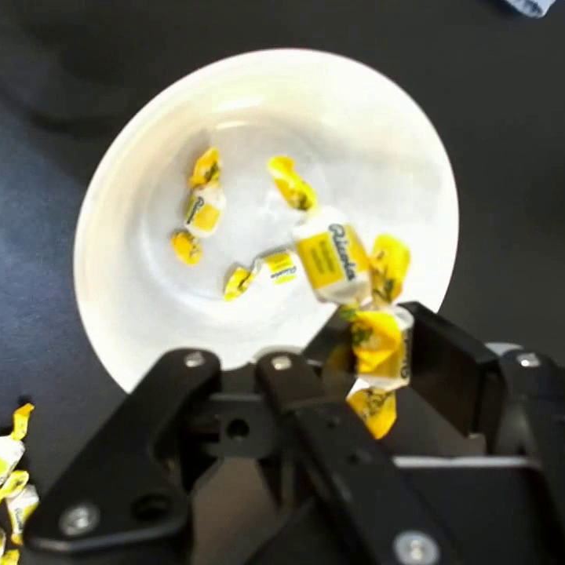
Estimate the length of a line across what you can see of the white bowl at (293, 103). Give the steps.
Real size ≈ 15.0 cm
Opposite edges: (74, 259), (444, 150)
Apparent size = √((444 - 74)² + (259 - 150)²) = 386 px
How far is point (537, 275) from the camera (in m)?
0.39
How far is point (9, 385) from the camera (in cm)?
29.0
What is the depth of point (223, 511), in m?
0.10
